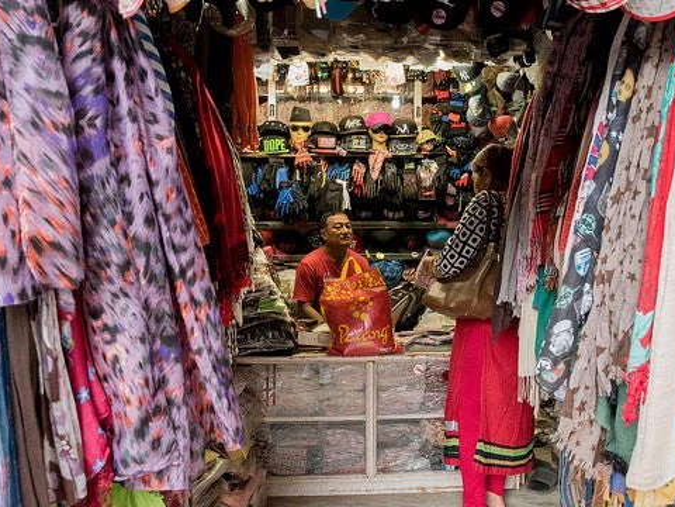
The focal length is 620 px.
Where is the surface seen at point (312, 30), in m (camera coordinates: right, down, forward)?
(-0.12, -1.08, 2.99)

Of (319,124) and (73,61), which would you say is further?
(319,124)

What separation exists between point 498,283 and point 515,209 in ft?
0.99

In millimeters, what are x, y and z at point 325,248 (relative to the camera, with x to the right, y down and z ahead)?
(-70, -29, 3676)

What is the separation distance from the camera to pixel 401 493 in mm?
3222

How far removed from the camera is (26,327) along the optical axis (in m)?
1.06

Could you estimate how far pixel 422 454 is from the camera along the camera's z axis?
328 centimetres

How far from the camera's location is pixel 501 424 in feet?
8.67

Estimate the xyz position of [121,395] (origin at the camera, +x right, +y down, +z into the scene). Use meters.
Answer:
(-0.40, 0.26, 1.15)

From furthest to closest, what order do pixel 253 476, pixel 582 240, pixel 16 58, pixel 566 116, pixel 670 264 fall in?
pixel 253 476 > pixel 566 116 > pixel 582 240 > pixel 670 264 > pixel 16 58

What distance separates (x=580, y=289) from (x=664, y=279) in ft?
0.80

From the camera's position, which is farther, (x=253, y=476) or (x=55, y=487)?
(x=253, y=476)

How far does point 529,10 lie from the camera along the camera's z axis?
8.03 ft

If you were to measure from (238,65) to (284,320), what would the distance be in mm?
1346

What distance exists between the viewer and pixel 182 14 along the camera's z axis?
1.88 m

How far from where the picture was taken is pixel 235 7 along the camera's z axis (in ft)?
7.07

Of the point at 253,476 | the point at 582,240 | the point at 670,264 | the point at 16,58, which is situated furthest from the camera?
the point at 253,476

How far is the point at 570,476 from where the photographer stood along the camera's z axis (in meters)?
1.70

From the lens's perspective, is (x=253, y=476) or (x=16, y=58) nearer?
(x=16, y=58)

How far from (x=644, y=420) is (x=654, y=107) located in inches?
26.0

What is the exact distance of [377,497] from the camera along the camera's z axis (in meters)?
3.20

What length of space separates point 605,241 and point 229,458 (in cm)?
176

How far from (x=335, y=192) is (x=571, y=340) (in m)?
3.83
